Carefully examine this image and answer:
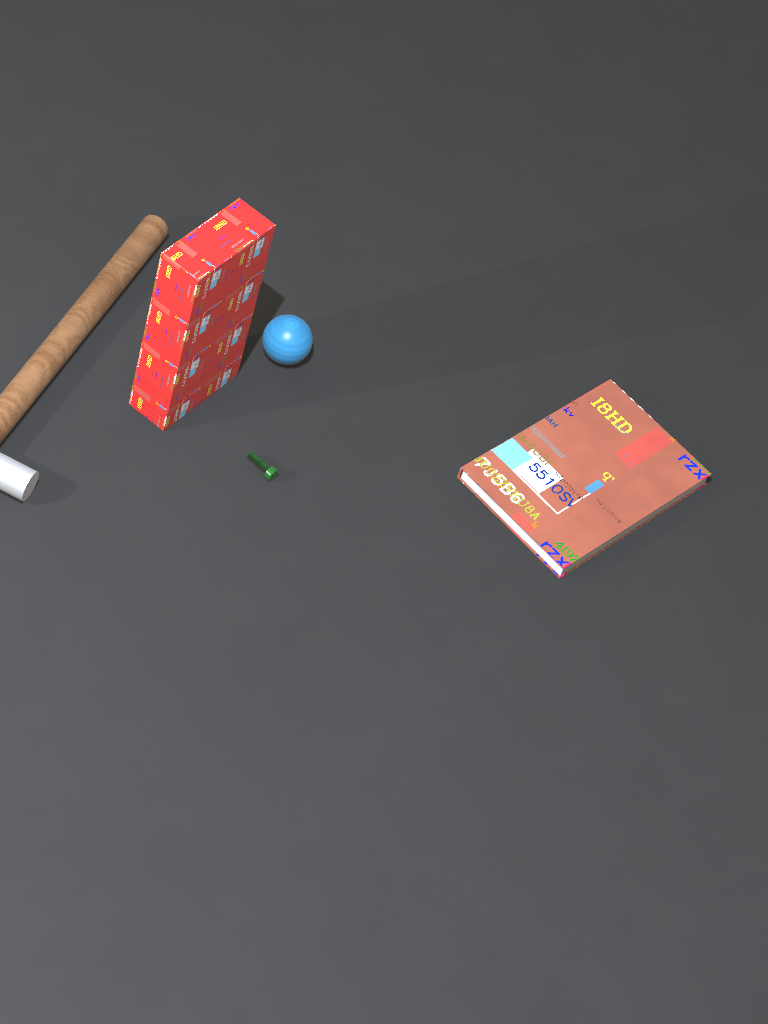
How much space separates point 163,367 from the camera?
7.169 feet

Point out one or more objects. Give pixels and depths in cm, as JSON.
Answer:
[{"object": "ball", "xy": [287, 339], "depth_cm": 227.7}, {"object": "bolt", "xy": [263, 466], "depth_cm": 222.4}]

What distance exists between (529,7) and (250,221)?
0.641m

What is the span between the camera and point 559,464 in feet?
7.502

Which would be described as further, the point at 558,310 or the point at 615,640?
the point at 558,310

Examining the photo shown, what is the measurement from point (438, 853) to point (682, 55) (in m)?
0.988

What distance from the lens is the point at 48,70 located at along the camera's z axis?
2471 millimetres

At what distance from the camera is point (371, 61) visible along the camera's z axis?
257.3cm

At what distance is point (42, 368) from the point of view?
2.217m

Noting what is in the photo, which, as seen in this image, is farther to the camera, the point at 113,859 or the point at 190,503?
the point at 190,503

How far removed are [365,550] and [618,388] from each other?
0.302 m

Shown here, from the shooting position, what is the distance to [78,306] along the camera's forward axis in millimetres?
2268

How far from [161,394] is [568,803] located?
47.2cm

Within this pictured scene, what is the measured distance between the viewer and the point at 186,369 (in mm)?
2189

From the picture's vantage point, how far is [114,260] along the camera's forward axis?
7.577 feet

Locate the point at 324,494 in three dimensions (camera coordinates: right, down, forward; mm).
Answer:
(-49, -14, 2230)

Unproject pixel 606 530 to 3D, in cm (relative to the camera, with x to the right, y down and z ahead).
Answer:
(18.5, 1.5, 225.2)

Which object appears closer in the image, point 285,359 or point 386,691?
point 386,691
